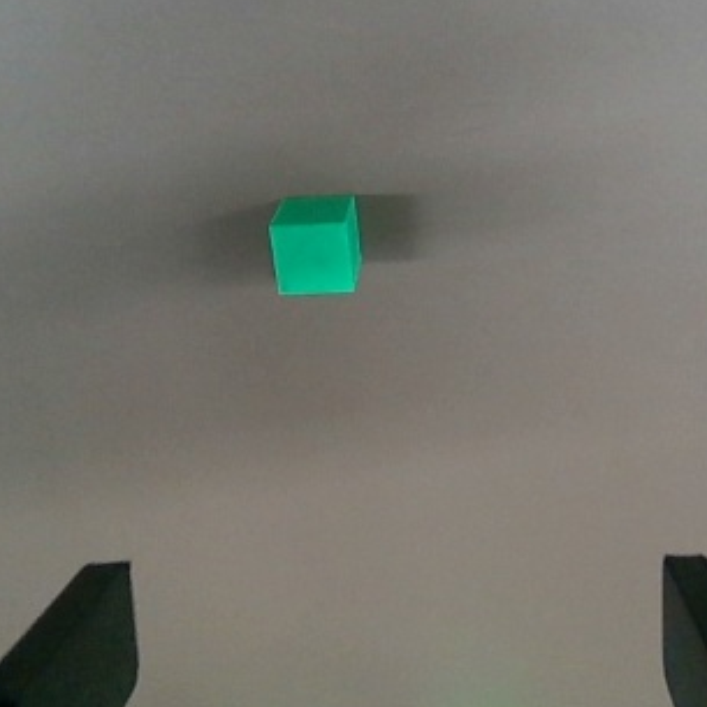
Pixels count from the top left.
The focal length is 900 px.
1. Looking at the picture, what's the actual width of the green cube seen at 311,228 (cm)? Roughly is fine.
About 4 cm across.
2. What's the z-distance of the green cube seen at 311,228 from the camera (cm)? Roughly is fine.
Roughly 40 cm from the viewpoint.
